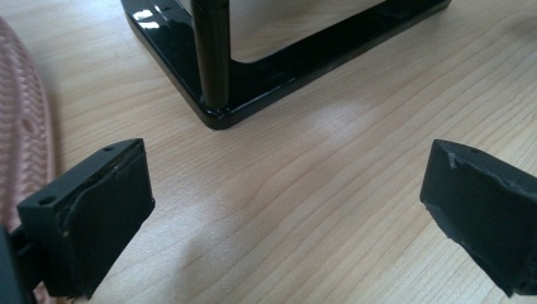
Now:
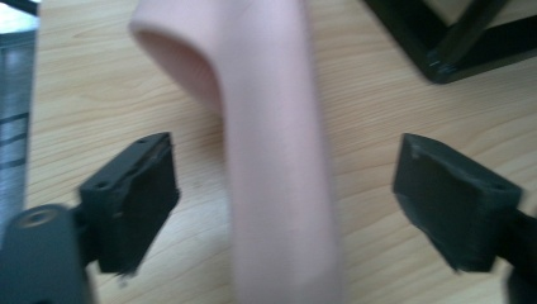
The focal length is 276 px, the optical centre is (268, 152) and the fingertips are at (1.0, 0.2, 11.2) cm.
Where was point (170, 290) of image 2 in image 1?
out of view
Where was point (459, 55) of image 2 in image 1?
[224, 98]
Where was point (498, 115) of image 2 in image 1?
[287, 153]
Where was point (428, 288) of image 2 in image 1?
out of view
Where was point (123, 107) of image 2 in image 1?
out of view
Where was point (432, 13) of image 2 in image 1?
[195, 52]
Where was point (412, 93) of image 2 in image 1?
[191, 147]
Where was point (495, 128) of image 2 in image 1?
[284, 169]
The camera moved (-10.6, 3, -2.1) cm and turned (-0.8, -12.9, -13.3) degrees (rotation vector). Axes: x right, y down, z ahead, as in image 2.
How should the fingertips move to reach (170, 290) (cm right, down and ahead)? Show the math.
In image 1: out of view, so can't triangulate
Estimated depth ≈ 13.5 cm
Right of the camera = (x - centre x) · depth / focal length = (170 - 268) · 13.5 / 276 = -4.8 cm
Down from the camera = (y - centre y) · depth / focal length = (290 - 152) · 13.5 / 276 = 6.8 cm
Offset = (right, down, depth) - fingertips = (-4.8, 6.8, 13.5) - (1.0, 0.2, 11.2) = (-5.8, 6.6, 2.3) cm
Between the fingers? no
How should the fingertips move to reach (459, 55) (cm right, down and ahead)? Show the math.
In image 1: (224, 98)
Lens distortion: small
With the camera's turn undone = (224, 98) rotated by (0.8, 12.9, 13.3) degrees = (300, 93)
Shift in x = 300 - 459 = -159 px
Pixels from centre = 300 - 268 = 32 px
Depth = (focal length · move right - pixels from centre · move ahead) / shift = (276 · (-10.6) - 32 · (-2.1)) / (-159) = (-2925.6 - (-67.2)) / (-159) = -2858.4 / (-159) = 18.0 cm
Right of the camera ≈ 12.6 cm
Down from the camera ≈ -6.4 cm
Offset = (right, down, depth) - fingertips = (12.6, -6.4, 18.0) - (1.0, 0.2, 11.2) = (11.6, -6.6, 6.8) cm
Between the fingers? no
